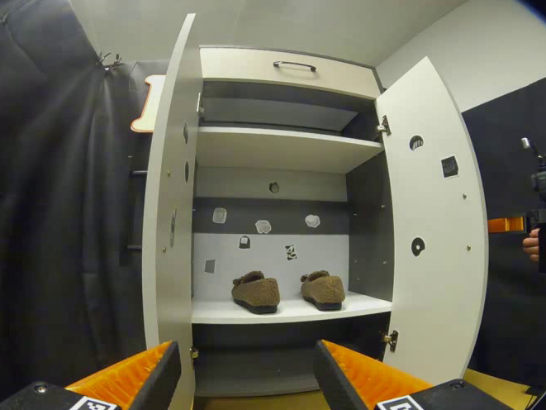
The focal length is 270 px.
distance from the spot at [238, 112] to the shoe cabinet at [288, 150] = 22.7 centimetres
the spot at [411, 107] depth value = 50.8 centimetres
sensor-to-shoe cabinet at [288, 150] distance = 69.3 centimetres
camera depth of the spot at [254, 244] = 77.5 centimetres
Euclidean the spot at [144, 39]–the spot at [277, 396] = 176.4 centimetres
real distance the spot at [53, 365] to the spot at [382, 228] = 100.8 centimetres
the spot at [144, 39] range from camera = 99.2 centimetres
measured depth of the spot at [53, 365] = 39.6 centimetres
